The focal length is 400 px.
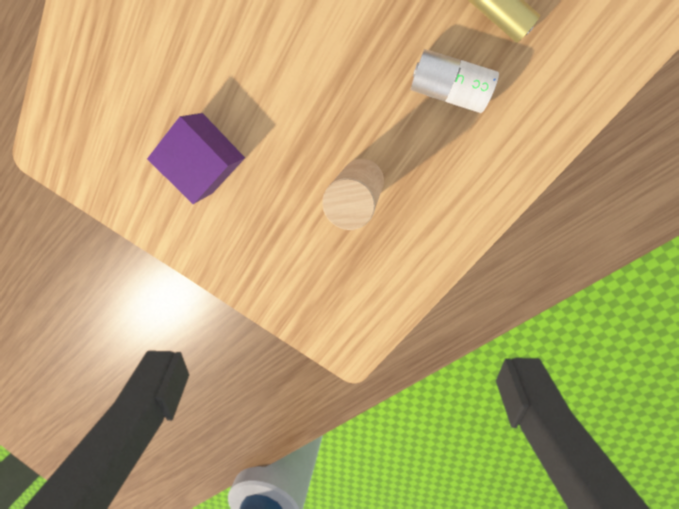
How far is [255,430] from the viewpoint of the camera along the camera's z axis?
0.450 m

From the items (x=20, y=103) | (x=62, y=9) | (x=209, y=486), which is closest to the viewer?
(x=62, y=9)

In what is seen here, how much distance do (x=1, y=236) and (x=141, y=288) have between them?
0.155m

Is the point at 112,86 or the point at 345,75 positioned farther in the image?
the point at 112,86

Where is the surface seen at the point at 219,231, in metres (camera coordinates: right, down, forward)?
(-0.107, -0.021, 0.355)

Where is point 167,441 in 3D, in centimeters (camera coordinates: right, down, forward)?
(-20.9, 22.8, 48.6)

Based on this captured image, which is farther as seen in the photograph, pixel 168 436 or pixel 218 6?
pixel 168 436

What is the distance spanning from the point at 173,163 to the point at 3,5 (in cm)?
18.6

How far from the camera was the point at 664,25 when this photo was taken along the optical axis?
0.242 m

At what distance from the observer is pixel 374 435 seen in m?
1.604

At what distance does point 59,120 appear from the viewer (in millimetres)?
340

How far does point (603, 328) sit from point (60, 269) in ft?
4.619

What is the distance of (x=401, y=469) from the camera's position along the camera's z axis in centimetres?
165.3

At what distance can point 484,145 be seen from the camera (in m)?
0.287

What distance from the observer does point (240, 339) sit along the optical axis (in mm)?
401

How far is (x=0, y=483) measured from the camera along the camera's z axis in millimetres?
1378

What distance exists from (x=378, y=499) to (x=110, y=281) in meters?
1.752

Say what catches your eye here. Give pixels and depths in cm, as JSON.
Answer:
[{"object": "cylinder", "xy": [354, 194], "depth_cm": 24.8}, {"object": "block", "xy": [195, 156], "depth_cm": 29.5}, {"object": "battery", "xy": [454, 81], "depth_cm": 25.1}]
